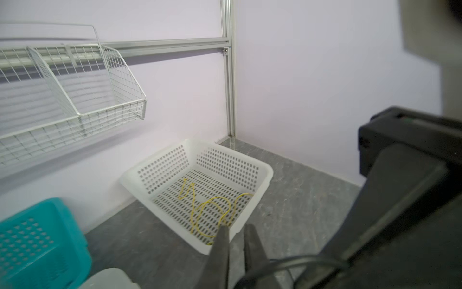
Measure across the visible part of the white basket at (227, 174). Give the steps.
Physical size ≈ 26.2 cm
Opposite edges: (164, 222), (228, 148)
Apparent size = sqrt((228 - 164)^2 + (222 - 148)^2) = 98 px
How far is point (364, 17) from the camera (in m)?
0.413
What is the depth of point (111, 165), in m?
0.463
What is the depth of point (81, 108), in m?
0.377
